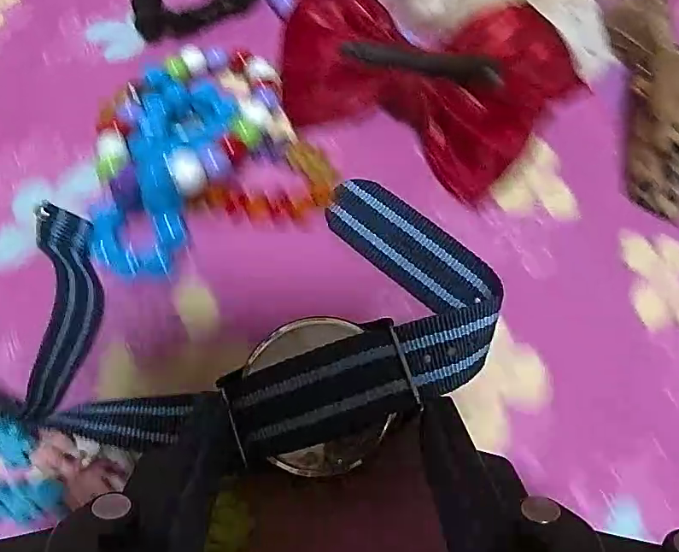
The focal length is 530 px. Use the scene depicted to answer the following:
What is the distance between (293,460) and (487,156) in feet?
0.36

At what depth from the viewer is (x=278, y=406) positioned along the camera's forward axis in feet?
0.39

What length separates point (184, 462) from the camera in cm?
8.7

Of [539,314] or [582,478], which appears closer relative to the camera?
[582,478]

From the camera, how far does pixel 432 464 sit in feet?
0.32

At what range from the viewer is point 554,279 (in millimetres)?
159

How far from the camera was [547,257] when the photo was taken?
0.16 m

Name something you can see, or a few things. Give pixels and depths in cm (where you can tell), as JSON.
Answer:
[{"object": "pink flowered bed cover", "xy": [629, 412], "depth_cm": 14.2}, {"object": "blue bead bracelet", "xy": [160, 155]}, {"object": "watch", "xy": [322, 403], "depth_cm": 11.6}]

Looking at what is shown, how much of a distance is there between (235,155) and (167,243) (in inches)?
1.28

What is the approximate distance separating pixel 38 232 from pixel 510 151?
15.3cm

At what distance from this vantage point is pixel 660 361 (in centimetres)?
15.0

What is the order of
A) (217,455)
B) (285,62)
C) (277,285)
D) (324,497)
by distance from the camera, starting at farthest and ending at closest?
(285,62) > (277,285) > (324,497) > (217,455)

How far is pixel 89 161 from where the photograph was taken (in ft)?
0.53

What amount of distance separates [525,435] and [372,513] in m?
0.05

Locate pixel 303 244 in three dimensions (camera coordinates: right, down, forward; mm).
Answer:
(-11, -9, 155)

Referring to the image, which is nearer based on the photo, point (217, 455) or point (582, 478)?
point (217, 455)

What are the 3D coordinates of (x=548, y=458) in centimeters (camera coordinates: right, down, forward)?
(5.9, 5.1, 13.4)

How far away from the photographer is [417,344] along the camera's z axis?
0.12 m
